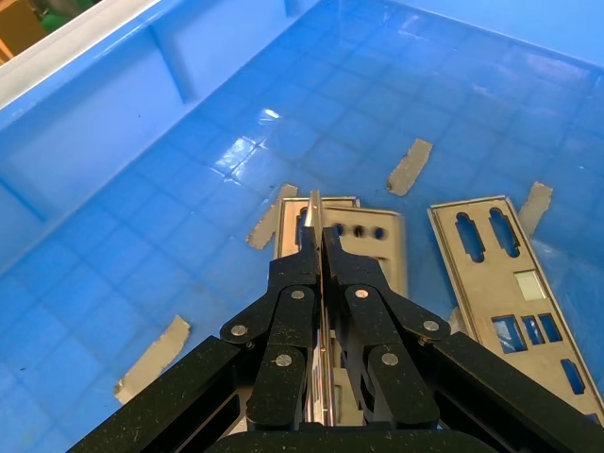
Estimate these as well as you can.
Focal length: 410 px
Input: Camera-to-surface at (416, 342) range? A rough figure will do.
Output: 101 millimeters
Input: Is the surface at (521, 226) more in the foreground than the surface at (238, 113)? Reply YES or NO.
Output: YES
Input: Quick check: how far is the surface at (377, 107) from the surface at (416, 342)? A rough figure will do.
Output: 213 millimeters
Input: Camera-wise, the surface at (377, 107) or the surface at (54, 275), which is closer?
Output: the surface at (54, 275)
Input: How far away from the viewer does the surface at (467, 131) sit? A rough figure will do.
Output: 265 millimeters
